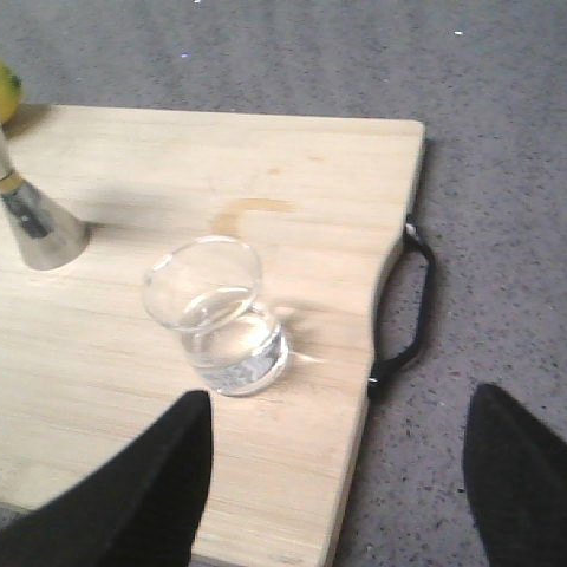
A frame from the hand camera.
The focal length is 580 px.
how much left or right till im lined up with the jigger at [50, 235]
left 167 mm
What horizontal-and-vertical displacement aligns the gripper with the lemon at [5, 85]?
left 236 mm, up 49 mm
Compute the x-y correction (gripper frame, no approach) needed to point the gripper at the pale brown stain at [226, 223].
left 69 mm, down 23 mm
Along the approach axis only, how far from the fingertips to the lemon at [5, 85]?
335 mm
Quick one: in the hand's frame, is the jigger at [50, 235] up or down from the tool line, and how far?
down 27 mm
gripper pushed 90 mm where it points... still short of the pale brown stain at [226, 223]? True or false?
true
